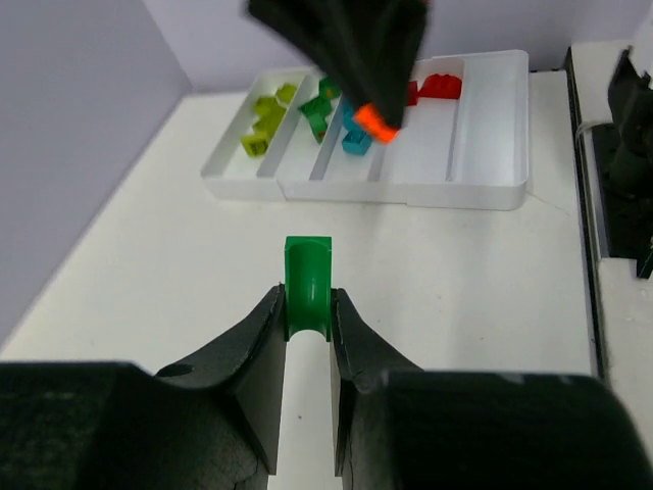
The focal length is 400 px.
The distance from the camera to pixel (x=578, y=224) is 432 mm.
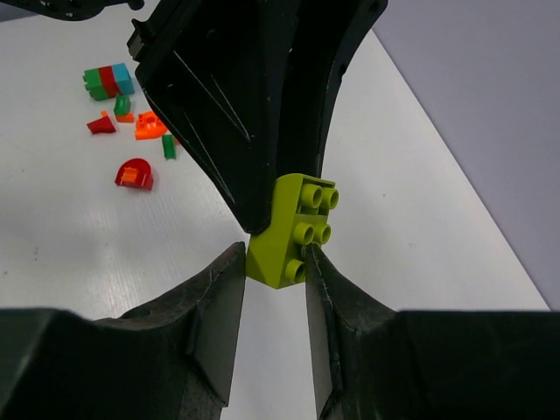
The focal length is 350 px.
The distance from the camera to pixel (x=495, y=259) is 504 mm.
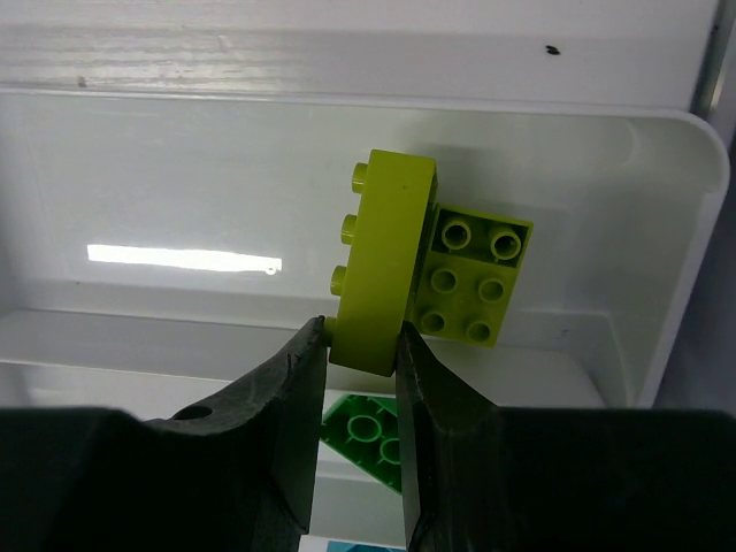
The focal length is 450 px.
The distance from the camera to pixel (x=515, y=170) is 155 mm.
